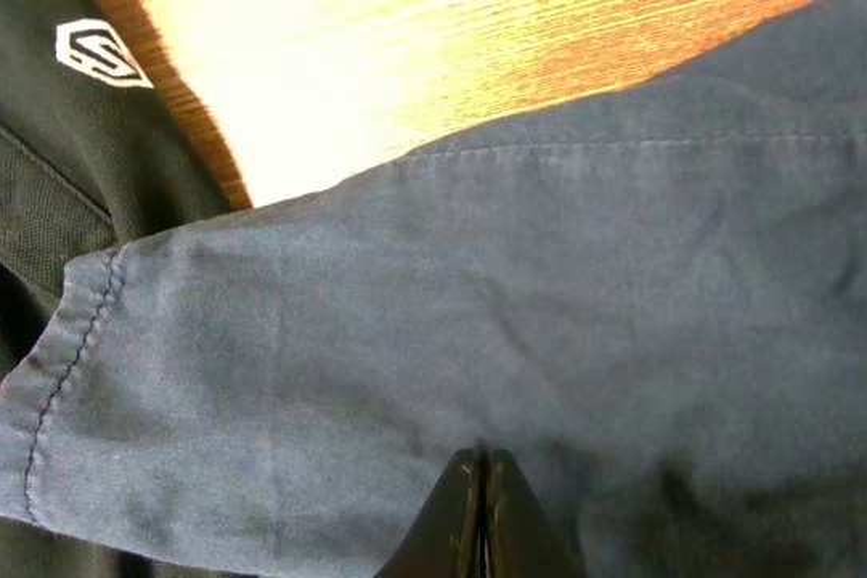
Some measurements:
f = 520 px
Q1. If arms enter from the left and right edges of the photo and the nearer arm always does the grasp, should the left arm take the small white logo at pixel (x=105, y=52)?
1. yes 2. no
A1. 1

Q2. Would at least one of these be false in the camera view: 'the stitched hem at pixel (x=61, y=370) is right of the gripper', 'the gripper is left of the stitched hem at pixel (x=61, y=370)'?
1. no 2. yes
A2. 2

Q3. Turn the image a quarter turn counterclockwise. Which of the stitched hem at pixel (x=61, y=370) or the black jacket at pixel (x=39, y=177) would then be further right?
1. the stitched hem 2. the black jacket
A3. 1

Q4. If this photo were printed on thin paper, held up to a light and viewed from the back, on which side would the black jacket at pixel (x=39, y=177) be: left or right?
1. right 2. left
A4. 1

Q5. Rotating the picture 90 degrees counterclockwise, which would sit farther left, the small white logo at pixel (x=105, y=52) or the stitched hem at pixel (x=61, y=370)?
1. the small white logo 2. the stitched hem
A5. 1

